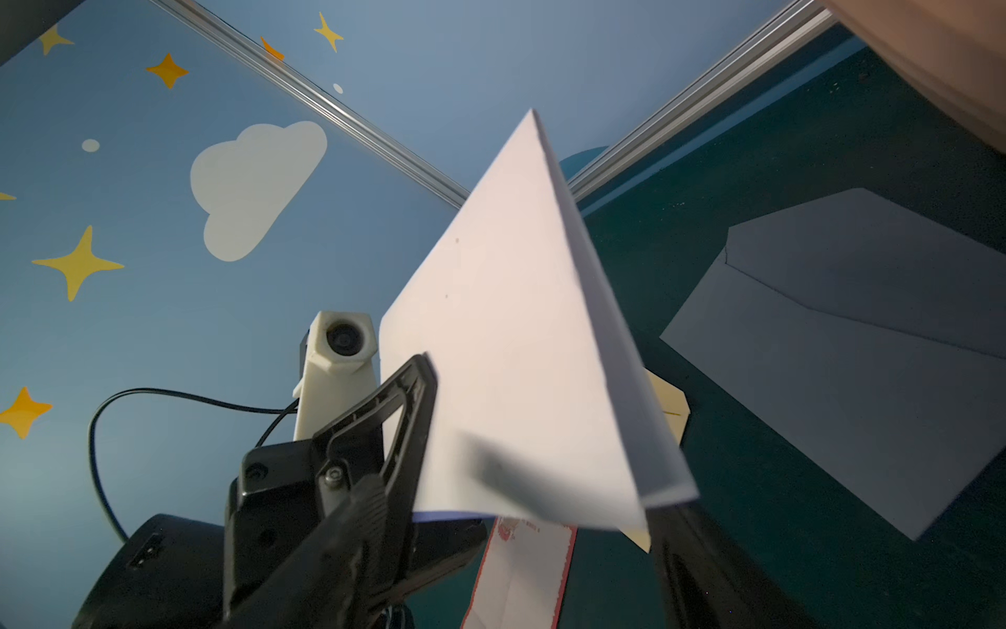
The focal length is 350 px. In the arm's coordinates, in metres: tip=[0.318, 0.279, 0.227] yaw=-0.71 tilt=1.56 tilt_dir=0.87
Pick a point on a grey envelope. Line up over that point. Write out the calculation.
Grey envelope: pixel (871, 381)
Spot straight below the gripper: (505, 497)
Gap right in the picture ≈ 0.085 m
Gap up in the picture ≈ 0.108 m
Picture right, in the arm's axes = (cos(yaw), sin(yaw)) = (cos(-0.71), sin(-0.71)) = (0.758, -0.652)
Picture up, in the arm's axes = (-sin(yaw), cos(yaw)) = (0.652, 0.758)
Move = gap right × picture right + gap up × picture up = 0.085 × (0.758, -0.652) + 0.108 × (0.652, 0.758) = (0.135, 0.026) m
New position = tip + move = (0.318, 0.279) + (0.135, 0.026) = (0.453, 0.305) m
Distance to move = √(0.135² + 0.026²) = 0.137 m
Lined up to begin with (within 0.02 m)? 0.137 ≥ 0.02, so no
